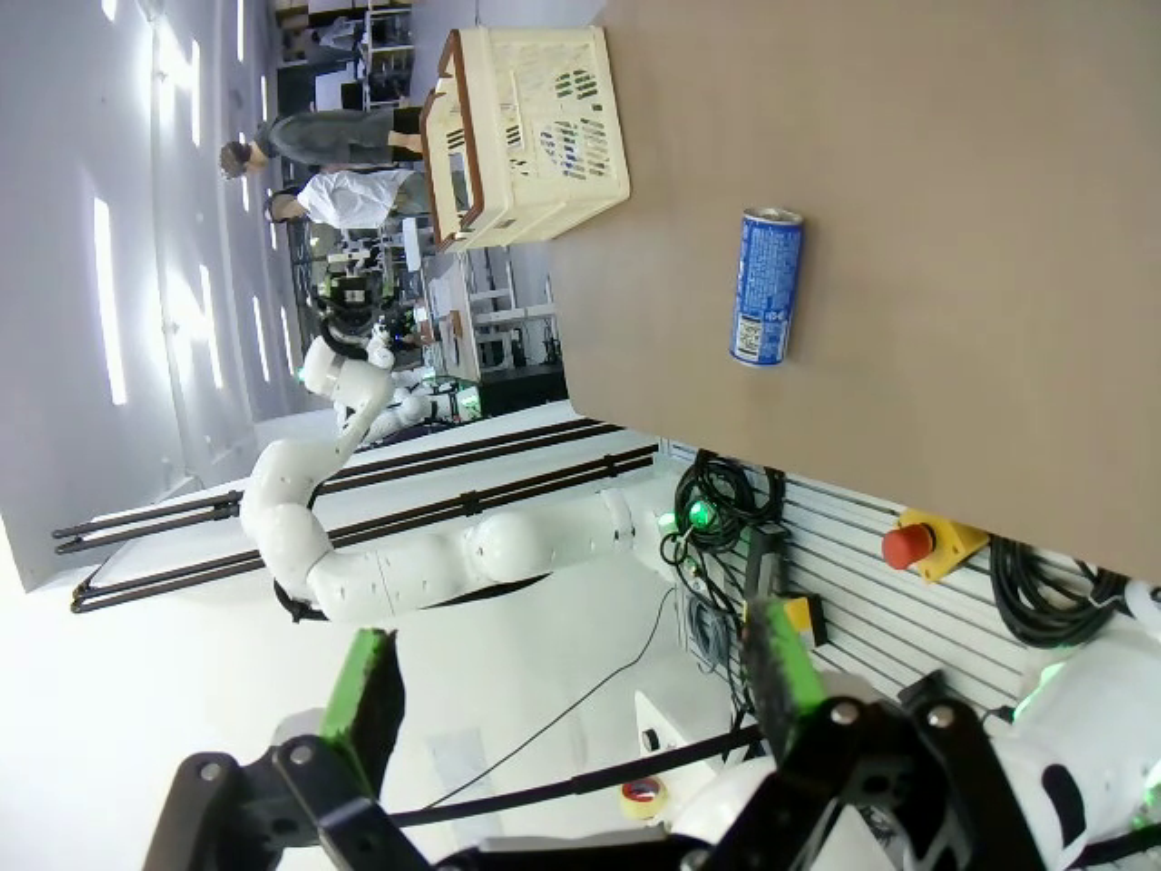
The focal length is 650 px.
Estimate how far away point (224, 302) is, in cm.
507.6
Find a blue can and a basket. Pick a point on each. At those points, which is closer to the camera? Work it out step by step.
Blue can: at (771, 231), depth ≈ 50.0 cm
Basket: at (521, 107), depth ≈ 73.0 cm
Comparison: 50.0 < 73.0
Closer to the camera: blue can
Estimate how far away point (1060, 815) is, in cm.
26.9
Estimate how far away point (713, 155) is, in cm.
61.3
